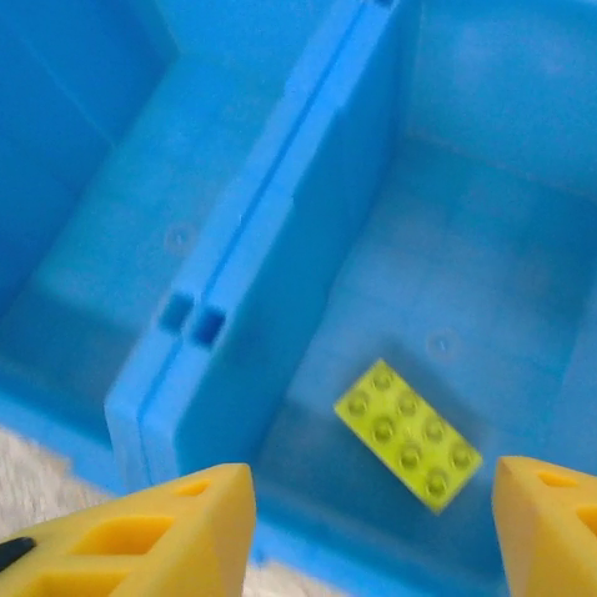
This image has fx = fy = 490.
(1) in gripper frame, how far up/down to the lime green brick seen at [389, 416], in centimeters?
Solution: Down by 7 cm
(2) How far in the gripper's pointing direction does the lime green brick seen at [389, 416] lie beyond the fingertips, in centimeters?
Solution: 11 cm
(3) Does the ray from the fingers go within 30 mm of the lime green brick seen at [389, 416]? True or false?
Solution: False
